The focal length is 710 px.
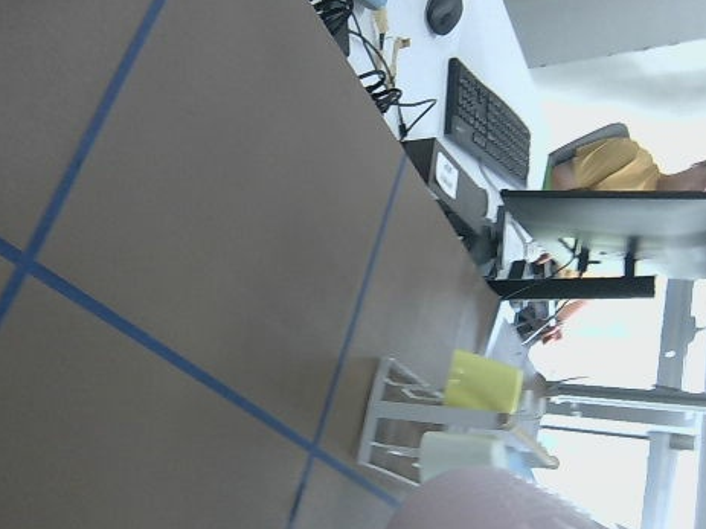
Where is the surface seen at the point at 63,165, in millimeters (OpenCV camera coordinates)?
(-200, -68, 488)

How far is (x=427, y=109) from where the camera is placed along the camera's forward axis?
1.197 meters

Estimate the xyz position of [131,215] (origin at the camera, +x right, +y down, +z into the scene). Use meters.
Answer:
(-0.168, -0.037, 0.538)

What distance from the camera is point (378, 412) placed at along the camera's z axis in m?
0.837

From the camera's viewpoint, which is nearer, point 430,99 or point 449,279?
point 449,279

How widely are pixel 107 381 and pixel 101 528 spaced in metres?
0.107

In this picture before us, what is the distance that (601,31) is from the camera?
240.1 centimetres

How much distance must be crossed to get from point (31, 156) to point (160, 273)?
0.137m

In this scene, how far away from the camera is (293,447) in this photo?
71.3 centimetres

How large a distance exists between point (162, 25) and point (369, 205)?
35.2 cm

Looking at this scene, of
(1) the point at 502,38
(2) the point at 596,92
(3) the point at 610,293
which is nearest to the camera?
(3) the point at 610,293

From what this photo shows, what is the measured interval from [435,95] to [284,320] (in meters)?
0.685

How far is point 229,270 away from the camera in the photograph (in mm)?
634

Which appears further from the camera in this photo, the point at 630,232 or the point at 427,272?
the point at 630,232

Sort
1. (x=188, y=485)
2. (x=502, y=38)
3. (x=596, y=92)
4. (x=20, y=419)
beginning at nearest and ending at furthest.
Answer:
1. (x=20, y=419)
2. (x=188, y=485)
3. (x=502, y=38)
4. (x=596, y=92)

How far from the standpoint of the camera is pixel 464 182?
119.9 cm

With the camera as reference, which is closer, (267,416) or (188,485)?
(188,485)

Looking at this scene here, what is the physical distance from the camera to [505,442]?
812 millimetres

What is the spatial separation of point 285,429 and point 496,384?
0.252m

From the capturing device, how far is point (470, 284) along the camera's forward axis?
112.6 centimetres

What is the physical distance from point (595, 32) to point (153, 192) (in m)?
2.206

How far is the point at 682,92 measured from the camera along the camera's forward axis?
7.921 feet

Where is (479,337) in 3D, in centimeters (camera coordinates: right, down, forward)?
(20.8, 12.1, 116.8)
